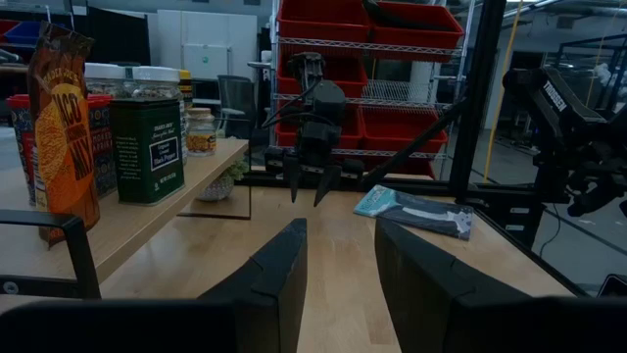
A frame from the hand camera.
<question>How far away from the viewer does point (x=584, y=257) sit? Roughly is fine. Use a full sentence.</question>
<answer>From the viewpoint of this photo, point (x=584, y=257) is 7 ft away.</answer>
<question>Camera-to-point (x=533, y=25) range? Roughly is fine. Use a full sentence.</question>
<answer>Seen from the camera, point (x=533, y=25) lies at a depth of 14 ft.</answer>
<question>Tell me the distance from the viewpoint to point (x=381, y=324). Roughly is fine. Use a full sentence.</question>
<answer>From the viewpoint of this photo, point (x=381, y=324) is 1 ft away.</answer>
